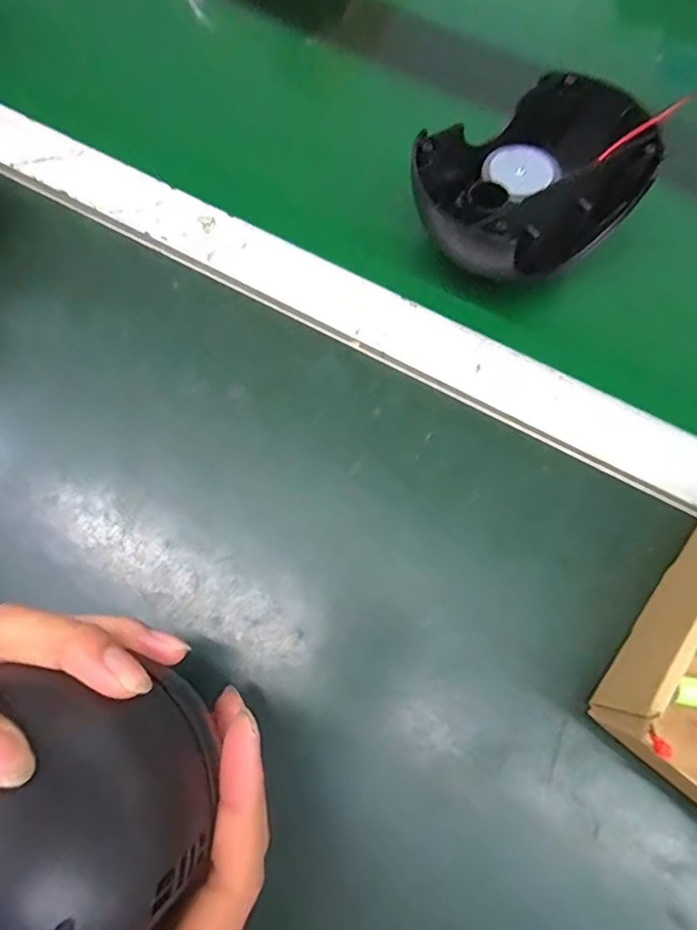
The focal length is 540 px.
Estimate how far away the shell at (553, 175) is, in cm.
30.6
